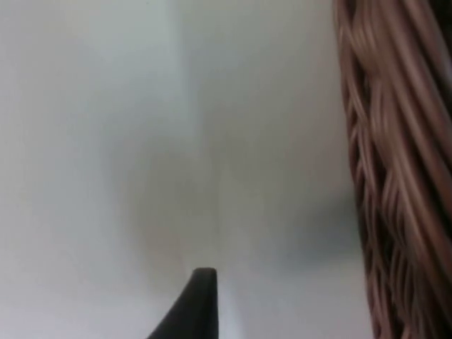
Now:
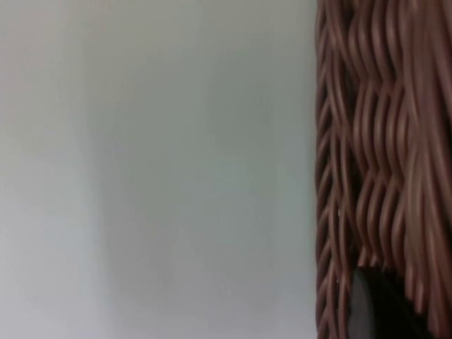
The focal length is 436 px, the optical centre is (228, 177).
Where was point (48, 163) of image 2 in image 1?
out of view
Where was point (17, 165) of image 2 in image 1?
out of view
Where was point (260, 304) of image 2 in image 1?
out of view
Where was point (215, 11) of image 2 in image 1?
[269, 86]
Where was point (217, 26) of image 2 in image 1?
[275, 109]
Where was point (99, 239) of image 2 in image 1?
out of view
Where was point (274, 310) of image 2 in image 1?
out of view
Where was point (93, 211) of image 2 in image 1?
out of view
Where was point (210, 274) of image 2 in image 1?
out of view
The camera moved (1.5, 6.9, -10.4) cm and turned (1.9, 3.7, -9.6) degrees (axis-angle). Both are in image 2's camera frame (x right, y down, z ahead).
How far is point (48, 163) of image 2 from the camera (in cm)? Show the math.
Same point in image 1: out of view, so can't triangulate
Estimated depth ≈ 22.8 cm
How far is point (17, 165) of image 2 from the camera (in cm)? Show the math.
Same point in image 1: out of view, so can't triangulate
Estimated depth ≈ 22.3 cm
